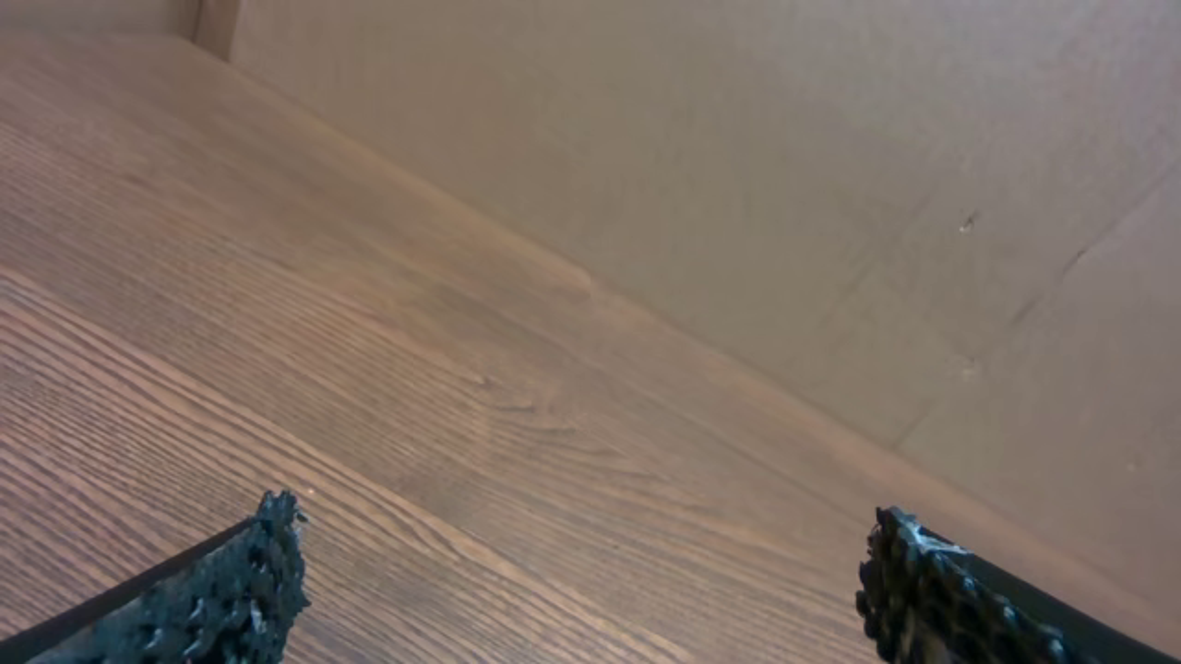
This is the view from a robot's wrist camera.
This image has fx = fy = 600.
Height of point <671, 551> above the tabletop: 0.000 metres
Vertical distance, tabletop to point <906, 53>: 0.312 metres
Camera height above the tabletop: 0.240 metres
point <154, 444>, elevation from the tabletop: 0.000 metres
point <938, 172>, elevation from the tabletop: 0.248 metres
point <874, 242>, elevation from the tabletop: 0.169 metres
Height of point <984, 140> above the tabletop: 0.288 metres
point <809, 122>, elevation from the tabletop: 0.229 metres
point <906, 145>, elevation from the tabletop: 0.253 metres
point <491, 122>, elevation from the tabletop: 0.085 metres
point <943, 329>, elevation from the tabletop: 0.132 metres
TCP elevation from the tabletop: 0.171 metres
